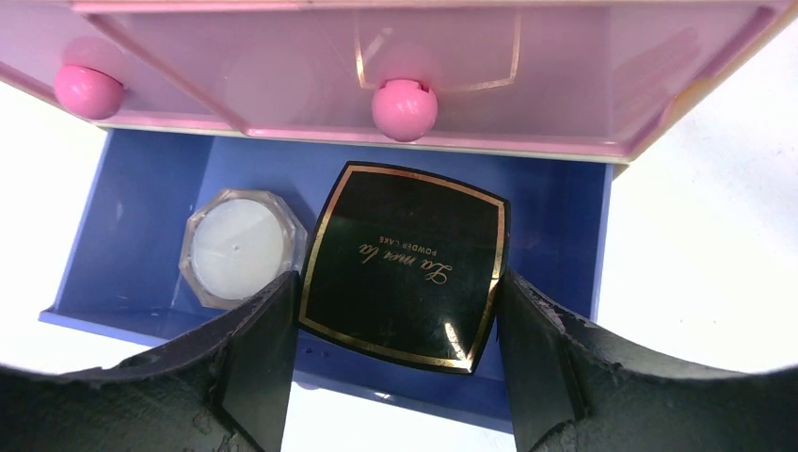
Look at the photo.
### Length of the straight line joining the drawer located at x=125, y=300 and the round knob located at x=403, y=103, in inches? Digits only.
7

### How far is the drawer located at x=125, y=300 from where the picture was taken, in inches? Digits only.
8

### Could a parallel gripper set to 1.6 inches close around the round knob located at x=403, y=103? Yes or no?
yes

